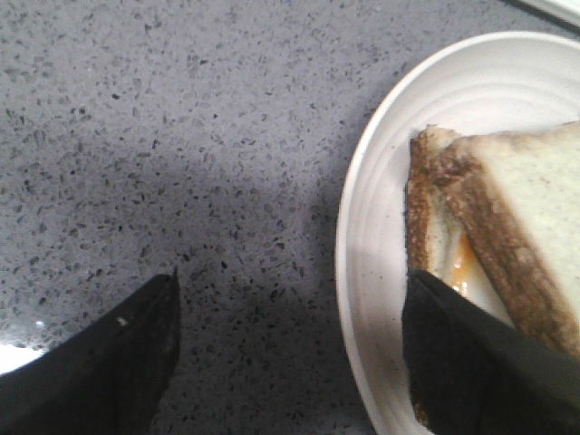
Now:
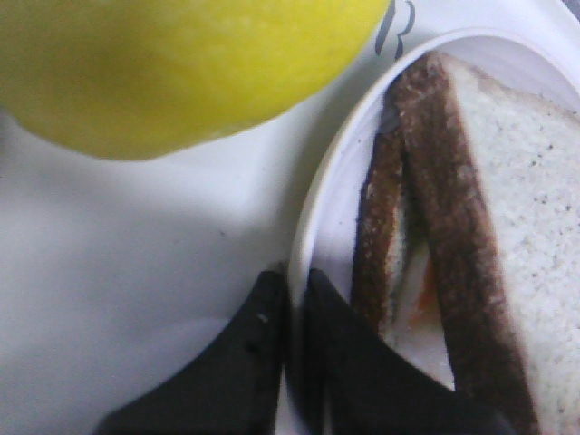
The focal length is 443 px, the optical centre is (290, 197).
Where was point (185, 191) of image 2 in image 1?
out of view
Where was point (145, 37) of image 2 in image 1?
out of view
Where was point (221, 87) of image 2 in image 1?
out of view
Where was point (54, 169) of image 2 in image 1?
out of view
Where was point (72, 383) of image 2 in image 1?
out of view
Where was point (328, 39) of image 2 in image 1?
out of view
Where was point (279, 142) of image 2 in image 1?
out of view
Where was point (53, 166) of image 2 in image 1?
out of view
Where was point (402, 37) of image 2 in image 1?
out of view
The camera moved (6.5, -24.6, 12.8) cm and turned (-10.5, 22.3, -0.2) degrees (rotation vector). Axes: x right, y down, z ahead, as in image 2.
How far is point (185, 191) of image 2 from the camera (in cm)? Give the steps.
Match in image 1: out of view, so can't triangulate
Depth by eye ≈ 11.7 cm
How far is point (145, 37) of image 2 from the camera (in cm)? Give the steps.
Match in image 1: out of view, so can't triangulate
Depth by eye ≈ 6.0 cm
